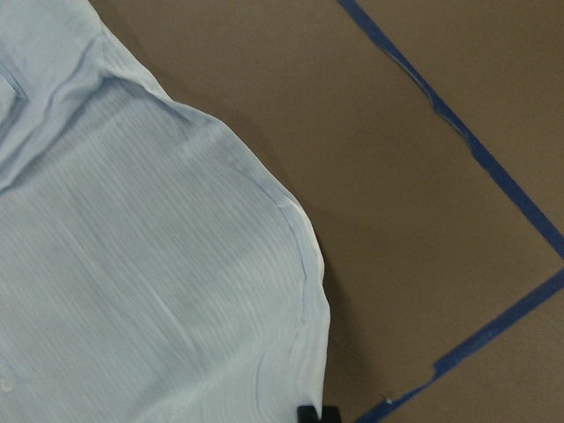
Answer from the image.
Question: Between point 266,203 and point 155,168, how far is it (centimetres)? Use a full sentence.
Answer: A string stretched from point 155,168 to point 266,203 would measure 9.4 cm.

Question: Between point 511,69 and point 110,164, how far is it (centimetres)? Use a full sentence.
Answer: A string stretched from point 110,164 to point 511,69 would measure 30.8 cm.

Question: Between point 48,41 and point 550,313, how far is it (centimetres)? Use a full sentence.
Answer: A string stretched from point 550,313 to point 48,41 would measure 43.2 cm.

Question: In terms of distance to the camera, which is greater: point 48,41 or point 540,252? Use a full sentence.
Answer: Between point 540,252 and point 48,41, the one that lies farther from the camera is point 48,41.

Question: Could you figure out which of point 550,313 and point 110,164 is farther away? Use a full sentence.
Answer: Checking point 550,313 against point 110,164, the farther from the camera turns out to be point 110,164.

Question: Estimate how far from the lens point 155,168 is. Measure in centimetres. Use a full sentence.
Answer: From where the picture was taken, point 155,168 is about 32.4 cm away.

Question: What's the z-distance of point 511,69 from the camera (centimetres)? Use a full sentence.
Answer: The distance between the lens and point 511,69 is 28.1 cm.

